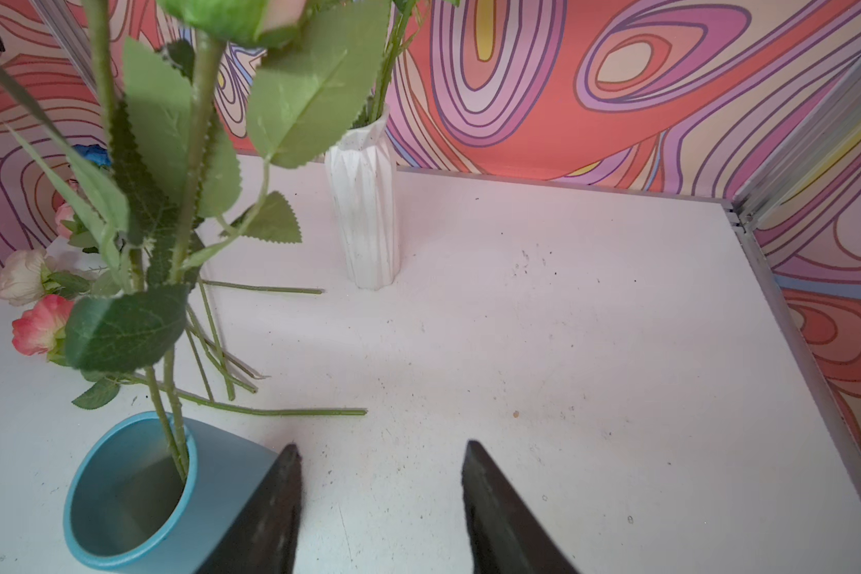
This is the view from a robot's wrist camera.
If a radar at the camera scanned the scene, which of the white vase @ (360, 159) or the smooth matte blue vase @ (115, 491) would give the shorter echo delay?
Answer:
the smooth matte blue vase
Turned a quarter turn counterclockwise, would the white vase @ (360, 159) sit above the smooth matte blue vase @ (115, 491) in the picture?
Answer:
yes
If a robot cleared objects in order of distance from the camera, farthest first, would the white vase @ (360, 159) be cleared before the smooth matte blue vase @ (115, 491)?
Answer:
yes
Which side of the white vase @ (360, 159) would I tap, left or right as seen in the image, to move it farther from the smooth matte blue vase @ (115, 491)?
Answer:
left
